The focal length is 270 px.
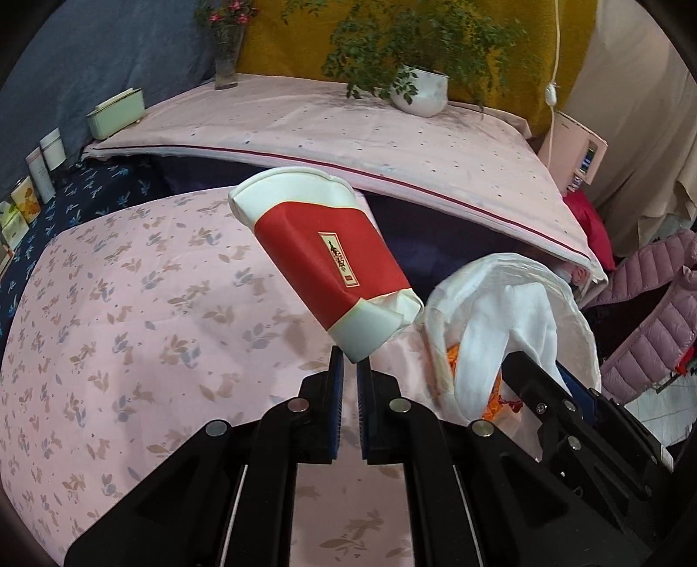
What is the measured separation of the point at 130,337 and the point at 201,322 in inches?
3.55

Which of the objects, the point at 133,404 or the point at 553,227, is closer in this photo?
the point at 133,404

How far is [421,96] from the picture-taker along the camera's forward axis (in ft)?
1.816

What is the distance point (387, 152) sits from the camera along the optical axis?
0.414 m

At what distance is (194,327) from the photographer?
0.229 m

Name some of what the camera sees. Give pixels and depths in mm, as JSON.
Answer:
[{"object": "pink table", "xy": [130, 313], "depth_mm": 225}, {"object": "red paper cup", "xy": [322, 257], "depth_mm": 97}]

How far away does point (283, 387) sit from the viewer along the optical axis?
20.8cm

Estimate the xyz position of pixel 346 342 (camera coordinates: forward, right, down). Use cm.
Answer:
(10.1, -0.1, 2.3)

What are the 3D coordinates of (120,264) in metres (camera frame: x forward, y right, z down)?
(0.260, -0.305, -0.025)

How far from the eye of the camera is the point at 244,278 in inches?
10.72

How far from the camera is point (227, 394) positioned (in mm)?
196

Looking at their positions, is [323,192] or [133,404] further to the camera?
[133,404]

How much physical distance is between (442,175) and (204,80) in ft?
3.842

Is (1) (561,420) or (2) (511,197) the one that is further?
(2) (511,197)

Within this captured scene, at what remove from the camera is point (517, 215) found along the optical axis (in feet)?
1.159

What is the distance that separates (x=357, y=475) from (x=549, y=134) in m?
0.904

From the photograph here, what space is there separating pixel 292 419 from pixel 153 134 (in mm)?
686

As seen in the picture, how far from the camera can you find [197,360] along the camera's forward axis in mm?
210
